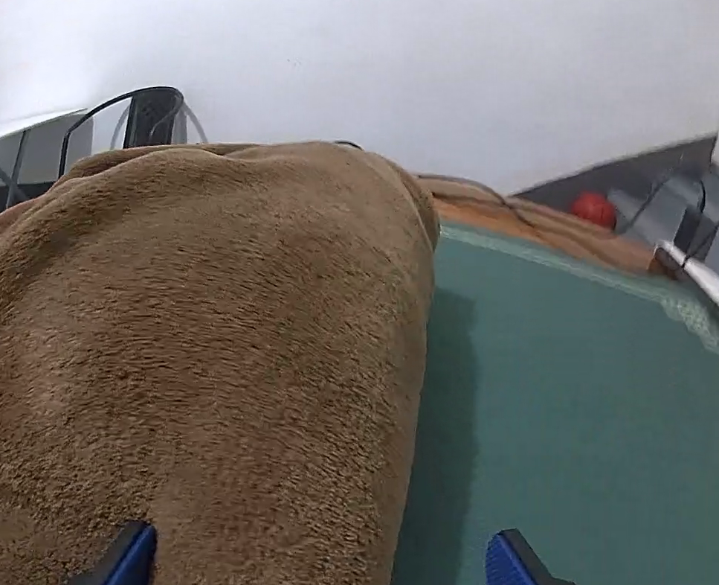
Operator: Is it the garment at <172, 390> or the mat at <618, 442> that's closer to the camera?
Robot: garment
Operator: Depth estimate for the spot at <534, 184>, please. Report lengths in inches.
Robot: 73.0
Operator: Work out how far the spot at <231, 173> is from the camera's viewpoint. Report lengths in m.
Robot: 0.176
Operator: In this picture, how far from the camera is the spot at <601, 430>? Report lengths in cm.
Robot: 22.6
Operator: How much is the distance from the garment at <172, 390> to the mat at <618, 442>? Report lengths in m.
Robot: 0.231
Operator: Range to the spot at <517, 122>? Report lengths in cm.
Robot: 174.5
